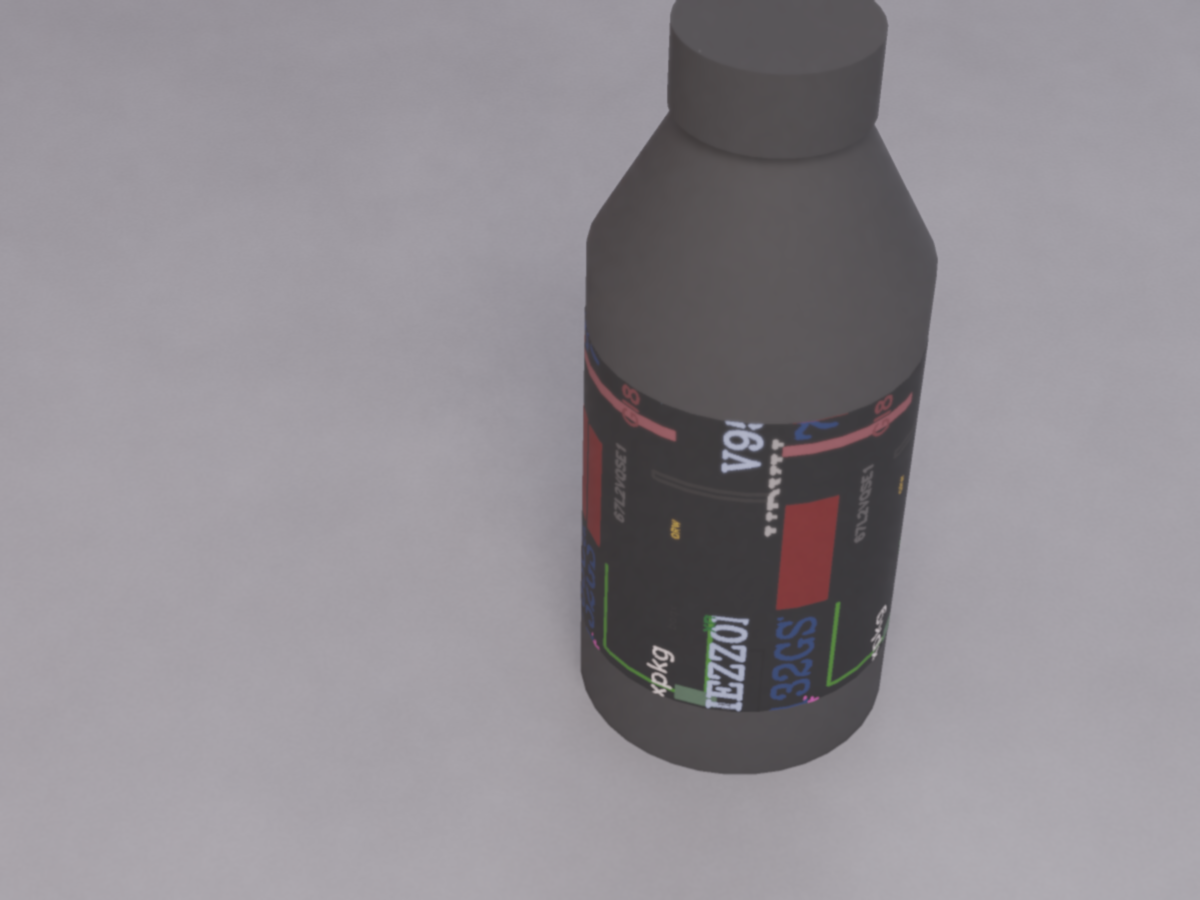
d(the spot at column 268, row 706, the bottle located at column 751, row 394):
11.1 cm
the spot at column 478, row 281 depth estimate:
46.6 cm
depth order the bottle located at column 751, row 394 vs the spot at column 959, row 393 - farther:
The spot at column 959, row 393
camera-to-spot at column 439, row 60 distance:
53.9 cm
the spot at column 959, row 393 to the spot at column 439, row 60 straight line:
17.3 cm
viewer distance to the spot at column 505, row 781:
35.7 cm
